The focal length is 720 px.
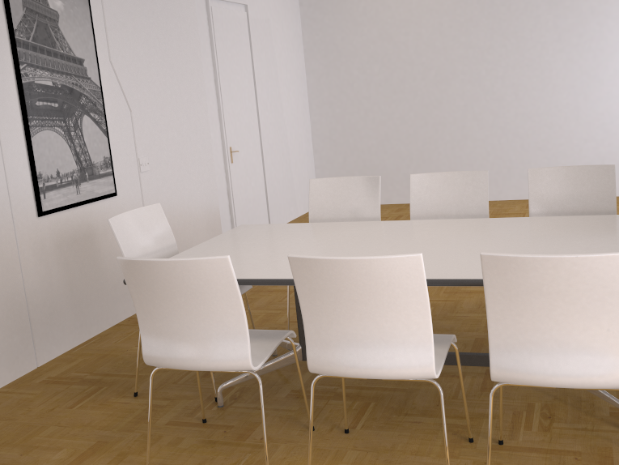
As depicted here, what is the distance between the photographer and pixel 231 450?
10.2ft

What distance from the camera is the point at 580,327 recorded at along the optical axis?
224 cm

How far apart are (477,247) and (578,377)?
1014 millimetres

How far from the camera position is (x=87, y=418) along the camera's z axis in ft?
11.8

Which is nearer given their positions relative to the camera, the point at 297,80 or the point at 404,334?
the point at 404,334

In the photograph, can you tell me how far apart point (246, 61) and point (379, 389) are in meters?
4.72

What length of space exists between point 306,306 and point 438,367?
528mm

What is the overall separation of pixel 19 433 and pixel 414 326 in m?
2.13

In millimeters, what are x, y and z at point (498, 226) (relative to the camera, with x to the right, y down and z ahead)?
(956, -31, 3602)

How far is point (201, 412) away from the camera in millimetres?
3519

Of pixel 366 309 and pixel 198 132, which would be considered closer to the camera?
pixel 366 309

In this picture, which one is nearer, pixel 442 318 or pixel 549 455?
pixel 549 455

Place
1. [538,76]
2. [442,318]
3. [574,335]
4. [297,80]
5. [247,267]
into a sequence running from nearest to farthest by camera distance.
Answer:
[574,335] → [247,267] → [442,318] → [538,76] → [297,80]

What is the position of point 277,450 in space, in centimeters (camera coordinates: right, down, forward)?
(-13, 92, 307)

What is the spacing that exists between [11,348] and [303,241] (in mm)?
1844

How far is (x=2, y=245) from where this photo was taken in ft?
13.6

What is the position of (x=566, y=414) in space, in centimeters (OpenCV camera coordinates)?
(112, 79, 310)

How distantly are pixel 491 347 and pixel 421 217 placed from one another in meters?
2.00

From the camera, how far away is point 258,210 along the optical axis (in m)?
7.62

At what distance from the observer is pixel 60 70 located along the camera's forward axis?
4571 millimetres

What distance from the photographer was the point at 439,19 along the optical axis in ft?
27.3

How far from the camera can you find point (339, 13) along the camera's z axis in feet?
28.6

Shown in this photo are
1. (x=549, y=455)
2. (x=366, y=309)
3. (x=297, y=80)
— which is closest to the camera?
(x=366, y=309)
